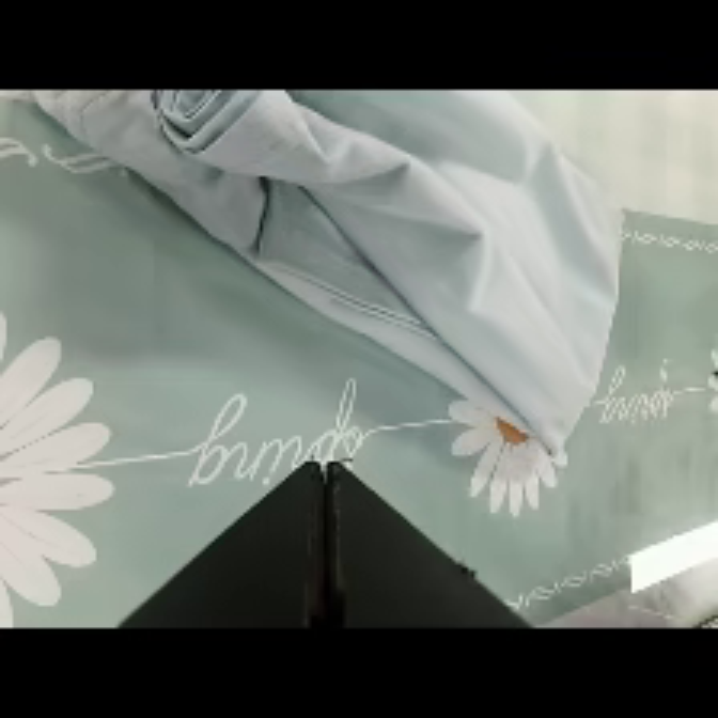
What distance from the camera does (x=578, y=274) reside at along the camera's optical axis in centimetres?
49.9

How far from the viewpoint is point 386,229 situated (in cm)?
38.7

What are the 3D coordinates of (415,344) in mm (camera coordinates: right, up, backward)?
(43, 14, -407)

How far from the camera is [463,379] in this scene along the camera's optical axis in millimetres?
432

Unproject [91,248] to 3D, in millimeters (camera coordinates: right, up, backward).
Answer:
(-92, 47, -292)

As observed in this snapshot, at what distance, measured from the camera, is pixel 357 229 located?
14.95 inches

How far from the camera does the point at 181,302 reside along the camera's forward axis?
12.46 inches

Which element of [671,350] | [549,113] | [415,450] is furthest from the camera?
[671,350]

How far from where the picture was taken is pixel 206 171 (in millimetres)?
326

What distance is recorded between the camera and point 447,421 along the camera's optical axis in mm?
423

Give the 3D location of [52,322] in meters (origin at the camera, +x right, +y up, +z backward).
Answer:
(-0.103, 0.018, -0.282)

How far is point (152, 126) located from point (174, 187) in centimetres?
2.5

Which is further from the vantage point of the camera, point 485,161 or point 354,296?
point 485,161

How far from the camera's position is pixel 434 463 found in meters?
0.416

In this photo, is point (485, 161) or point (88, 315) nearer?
point (88, 315)

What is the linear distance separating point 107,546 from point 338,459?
0.119 metres

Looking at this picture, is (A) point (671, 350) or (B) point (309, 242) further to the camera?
(A) point (671, 350)

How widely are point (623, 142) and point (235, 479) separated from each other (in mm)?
389

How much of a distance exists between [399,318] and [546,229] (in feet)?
0.449

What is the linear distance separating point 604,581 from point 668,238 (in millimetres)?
263

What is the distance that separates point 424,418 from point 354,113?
16.0 centimetres

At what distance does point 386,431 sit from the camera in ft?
1.288

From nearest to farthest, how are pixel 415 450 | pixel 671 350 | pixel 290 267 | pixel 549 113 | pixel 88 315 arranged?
1. pixel 88 315
2. pixel 290 267
3. pixel 415 450
4. pixel 549 113
5. pixel 671 350
